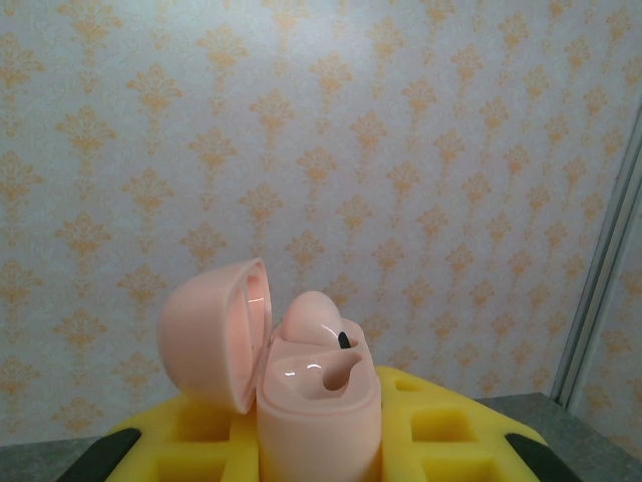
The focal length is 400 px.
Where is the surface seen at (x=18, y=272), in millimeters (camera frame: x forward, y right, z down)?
(464, -354, 36)

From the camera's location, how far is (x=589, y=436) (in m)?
0.718

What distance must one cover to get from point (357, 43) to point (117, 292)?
1.503 ft

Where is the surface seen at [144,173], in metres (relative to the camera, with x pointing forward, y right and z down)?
(0.484, -0.211, -0.085)

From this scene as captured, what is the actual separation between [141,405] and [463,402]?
592mm

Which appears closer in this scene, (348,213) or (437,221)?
(348,213)

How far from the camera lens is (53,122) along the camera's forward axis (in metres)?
0.440

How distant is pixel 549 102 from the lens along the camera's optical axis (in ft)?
2.171

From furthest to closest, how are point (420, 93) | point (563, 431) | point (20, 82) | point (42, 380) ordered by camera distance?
point (563, 431), point (420, 93), point (42, 380), point (20, 82)

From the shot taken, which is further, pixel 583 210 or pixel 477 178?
pixel 583 210

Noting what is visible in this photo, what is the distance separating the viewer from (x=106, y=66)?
444 millimetres

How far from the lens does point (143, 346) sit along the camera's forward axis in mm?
536

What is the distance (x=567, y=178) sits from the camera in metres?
0.719

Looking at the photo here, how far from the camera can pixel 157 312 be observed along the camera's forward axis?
1.741 ft

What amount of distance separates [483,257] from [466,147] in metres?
0.201

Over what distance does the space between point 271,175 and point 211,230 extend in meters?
0.110

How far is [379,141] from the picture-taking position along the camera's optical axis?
1.897 feet

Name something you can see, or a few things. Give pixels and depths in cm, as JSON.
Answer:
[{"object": "pale pink charging case", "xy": [319, 407], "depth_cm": 5.5}]
